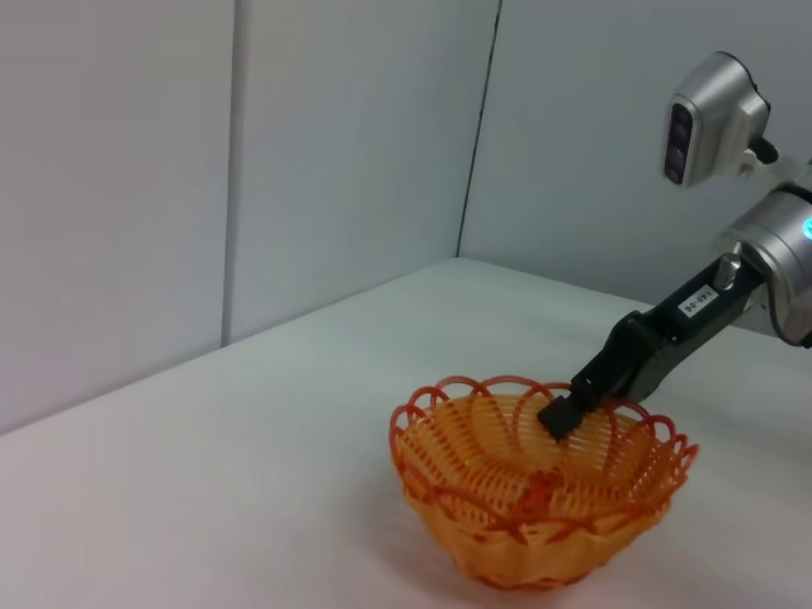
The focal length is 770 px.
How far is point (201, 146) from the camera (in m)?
0.487
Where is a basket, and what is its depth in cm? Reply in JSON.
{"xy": [523, 506], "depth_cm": 39.5}
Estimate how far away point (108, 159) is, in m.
0.430
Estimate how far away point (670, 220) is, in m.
0.787
